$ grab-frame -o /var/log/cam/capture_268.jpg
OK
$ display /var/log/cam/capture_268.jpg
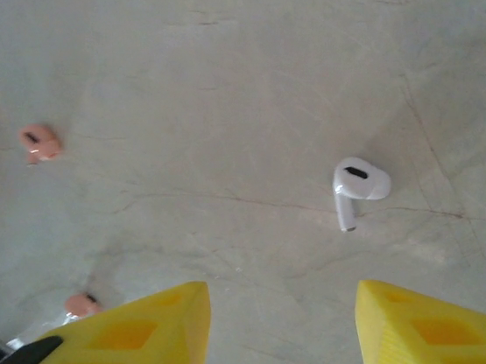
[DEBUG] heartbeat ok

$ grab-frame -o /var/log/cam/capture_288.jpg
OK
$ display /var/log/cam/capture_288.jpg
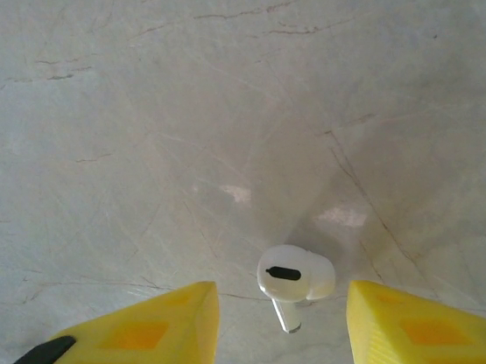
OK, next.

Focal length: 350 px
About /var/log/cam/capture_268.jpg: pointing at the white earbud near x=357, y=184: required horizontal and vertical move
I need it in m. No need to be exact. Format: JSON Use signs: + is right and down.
{"right_m": 0.03, "down_m": -0.01}
